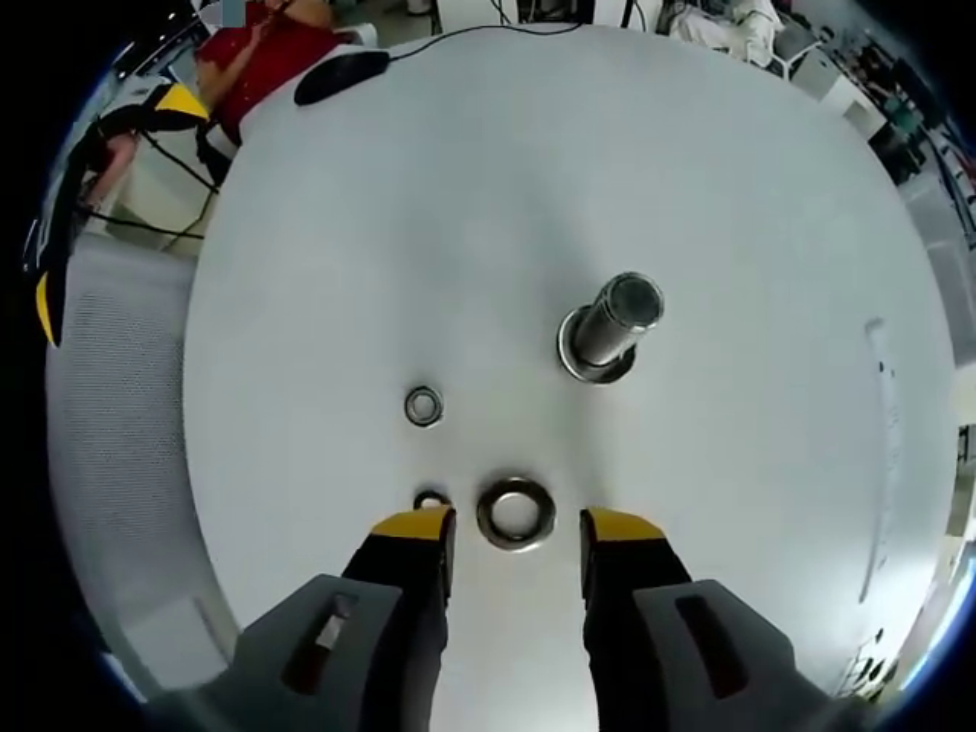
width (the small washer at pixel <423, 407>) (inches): 0.8
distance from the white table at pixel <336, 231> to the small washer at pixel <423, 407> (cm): 12.8
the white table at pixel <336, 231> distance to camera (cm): 17.2
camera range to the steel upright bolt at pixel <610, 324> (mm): 90
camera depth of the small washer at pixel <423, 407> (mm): 150
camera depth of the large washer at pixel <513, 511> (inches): 5.5
